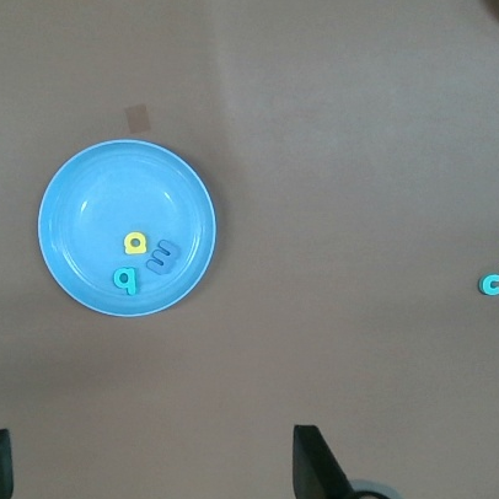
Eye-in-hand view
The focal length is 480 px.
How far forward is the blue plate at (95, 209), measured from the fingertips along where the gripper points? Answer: 391 mm
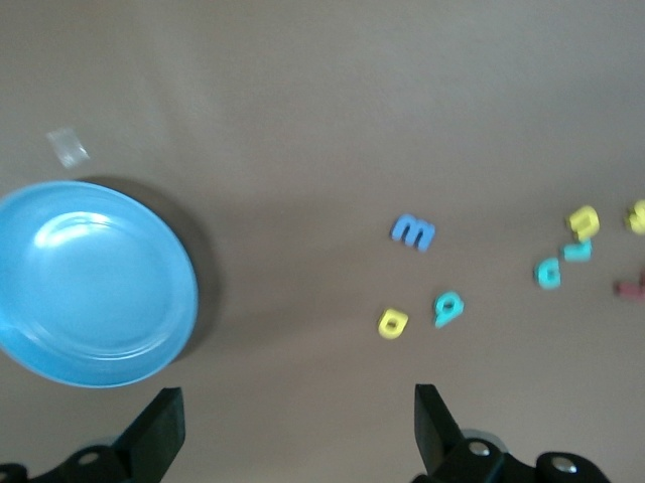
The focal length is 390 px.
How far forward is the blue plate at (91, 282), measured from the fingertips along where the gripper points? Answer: 204 mm
